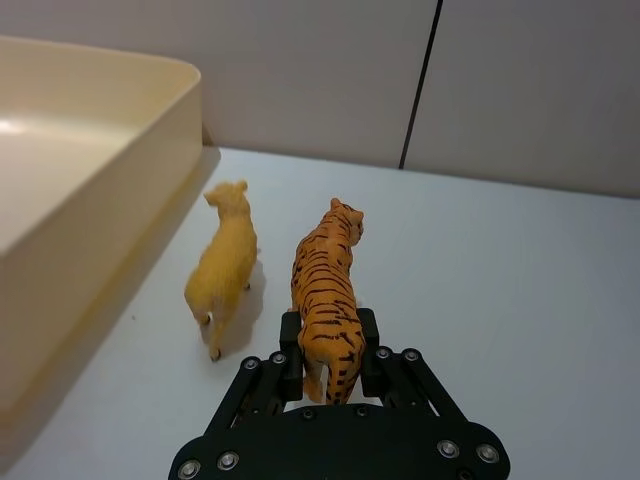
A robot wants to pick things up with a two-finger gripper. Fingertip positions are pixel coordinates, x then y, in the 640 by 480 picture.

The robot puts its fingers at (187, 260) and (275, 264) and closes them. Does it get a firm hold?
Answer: Yes

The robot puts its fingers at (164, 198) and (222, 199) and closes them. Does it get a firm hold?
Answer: No

